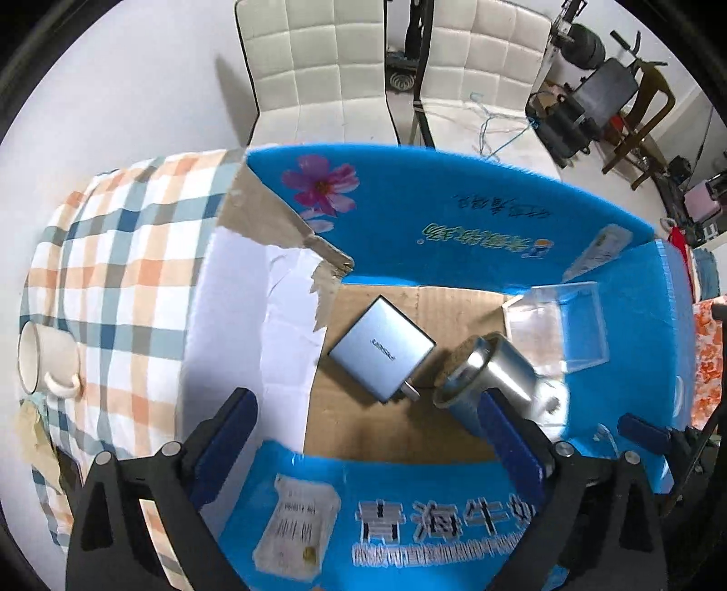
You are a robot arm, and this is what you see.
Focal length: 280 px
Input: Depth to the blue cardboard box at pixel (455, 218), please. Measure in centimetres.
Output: 17.3
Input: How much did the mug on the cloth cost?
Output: I can't tell what the mug cost from a photo.
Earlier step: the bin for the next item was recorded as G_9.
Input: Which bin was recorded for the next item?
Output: Bin G_9.
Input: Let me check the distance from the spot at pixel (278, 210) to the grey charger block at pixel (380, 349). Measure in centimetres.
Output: 11.7
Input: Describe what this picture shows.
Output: A gripper reaches over an open blue cardboard box holding a grey block, a shiny metal cylinder and a clear plastic container, with a checked cloth beside it and white chairs behind.
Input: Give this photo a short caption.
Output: Gripper poised above a few small items in an open blue carton.
